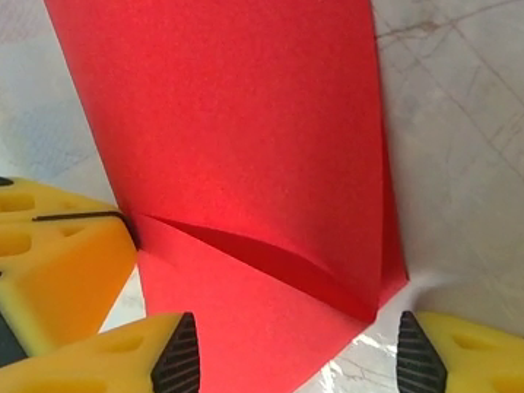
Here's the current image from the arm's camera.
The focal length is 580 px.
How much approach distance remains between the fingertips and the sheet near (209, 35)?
Approximately 3.0 centimetres.

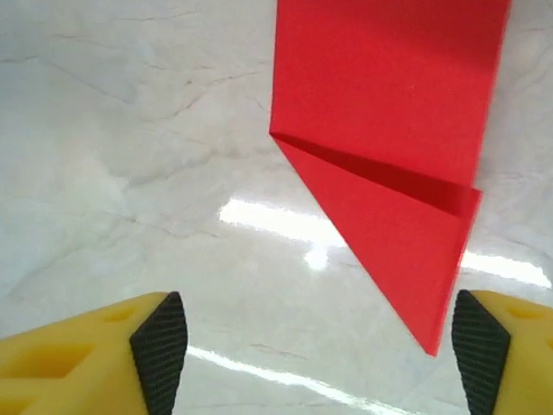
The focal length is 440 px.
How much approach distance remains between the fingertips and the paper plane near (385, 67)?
Approximately 11.4 centimetres.

